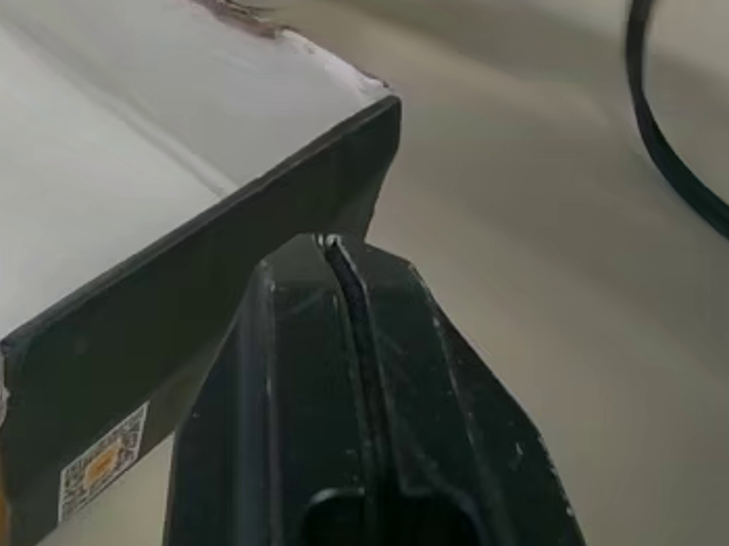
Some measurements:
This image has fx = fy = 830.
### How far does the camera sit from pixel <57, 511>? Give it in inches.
6.3 in

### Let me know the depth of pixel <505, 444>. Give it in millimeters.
66 mm

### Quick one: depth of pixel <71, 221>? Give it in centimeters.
22.3 cm

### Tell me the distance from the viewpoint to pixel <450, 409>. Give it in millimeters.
67 mm

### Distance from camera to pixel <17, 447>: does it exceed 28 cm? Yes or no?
no

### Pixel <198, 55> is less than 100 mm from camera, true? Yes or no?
no

